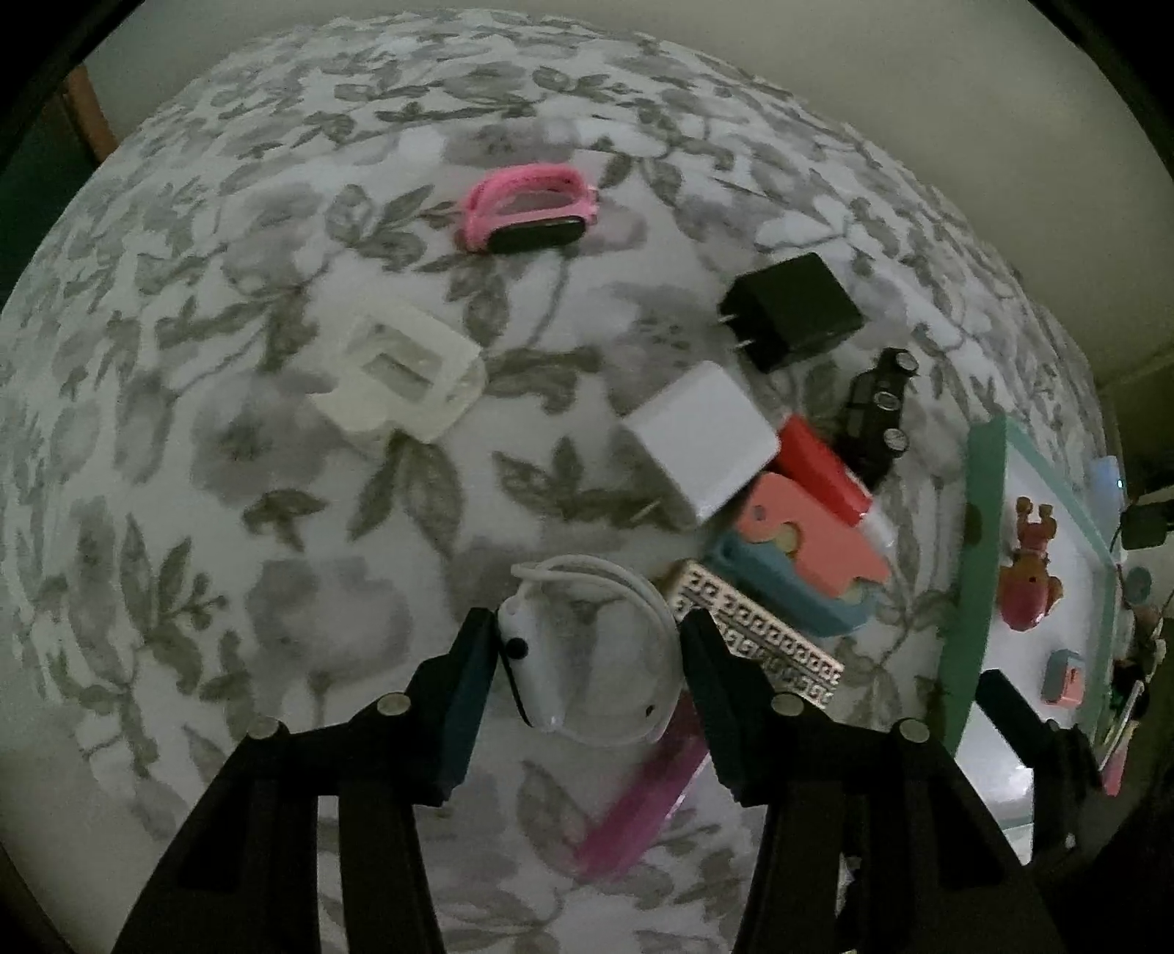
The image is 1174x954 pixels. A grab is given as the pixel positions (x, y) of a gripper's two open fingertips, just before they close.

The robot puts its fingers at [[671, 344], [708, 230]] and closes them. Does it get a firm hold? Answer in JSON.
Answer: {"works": false, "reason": "misses"}

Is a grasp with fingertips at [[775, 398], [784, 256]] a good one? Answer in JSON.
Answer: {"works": true}

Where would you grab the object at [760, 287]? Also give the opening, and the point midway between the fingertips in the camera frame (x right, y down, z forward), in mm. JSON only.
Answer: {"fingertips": [[745, 268], [821, 379]], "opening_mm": 63, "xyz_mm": [90, -83, 178]}

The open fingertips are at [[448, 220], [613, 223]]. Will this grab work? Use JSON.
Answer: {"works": true}

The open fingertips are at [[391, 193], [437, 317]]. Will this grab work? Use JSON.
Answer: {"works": false, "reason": "misses"}

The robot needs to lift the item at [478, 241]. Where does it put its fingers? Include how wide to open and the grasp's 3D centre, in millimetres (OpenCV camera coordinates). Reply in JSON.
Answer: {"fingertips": [[446, 210], [617, 214]], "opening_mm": 80, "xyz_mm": [-24, -135, 174]}

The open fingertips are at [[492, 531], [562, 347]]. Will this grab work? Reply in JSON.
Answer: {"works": false, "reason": "misses"}

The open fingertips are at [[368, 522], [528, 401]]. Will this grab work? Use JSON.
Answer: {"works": false, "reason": "slips"}

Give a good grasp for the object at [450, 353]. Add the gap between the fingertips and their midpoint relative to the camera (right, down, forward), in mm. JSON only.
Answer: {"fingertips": [[312, 451], [492, 338]], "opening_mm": 77, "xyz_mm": [-66, -40, 147]}

